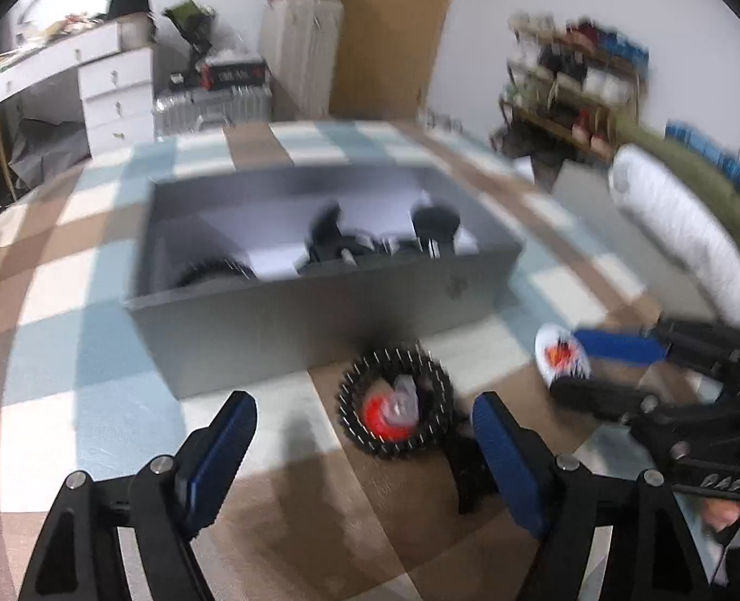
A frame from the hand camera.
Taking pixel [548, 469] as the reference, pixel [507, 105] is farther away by 121 centimetres.
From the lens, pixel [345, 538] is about 10 centimetres away.
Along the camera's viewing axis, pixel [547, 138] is 131 centimetres out.
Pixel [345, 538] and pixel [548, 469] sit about 8 centimetres from each other.
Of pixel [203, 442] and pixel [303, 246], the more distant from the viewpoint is pixel [303, 246].
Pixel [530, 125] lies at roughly 138 centimetres from the camera.
